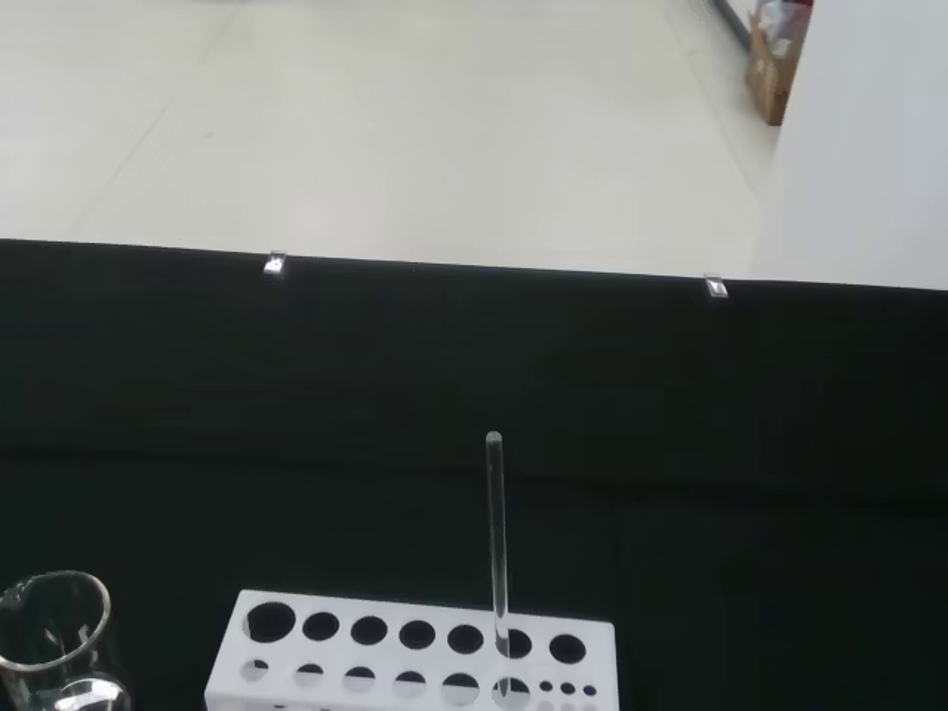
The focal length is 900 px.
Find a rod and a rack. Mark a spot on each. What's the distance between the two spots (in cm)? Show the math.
Rod: pixel (498, 548), depth ≈ 48.4 cm
Rack: pixel (414, 659), depth ≈ 51.9 cm
Gap across the image ≈ 8.5 cm
Depth gap = 51.9 − 48.4 = 3.5 cm
Straight-line distance = √(gap across the image² + depth gap²) = √(8.5² + 3.5²) = 9.2 cm
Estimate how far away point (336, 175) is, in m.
2.635
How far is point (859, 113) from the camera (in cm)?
137.5
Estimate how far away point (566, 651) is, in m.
0.538
